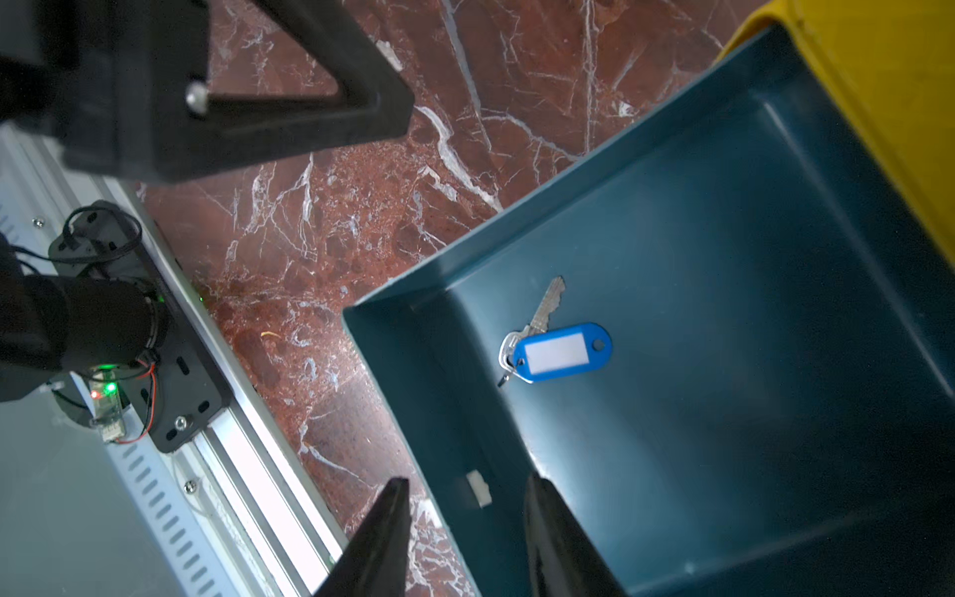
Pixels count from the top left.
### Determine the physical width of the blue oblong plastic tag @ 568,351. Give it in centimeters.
2.2 cm

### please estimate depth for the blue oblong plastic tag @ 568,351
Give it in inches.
6.7 in

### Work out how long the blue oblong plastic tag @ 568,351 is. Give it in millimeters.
49 mm

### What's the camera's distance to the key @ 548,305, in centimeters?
17.2 cm

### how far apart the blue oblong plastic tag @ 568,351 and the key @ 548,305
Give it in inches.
0.9 in

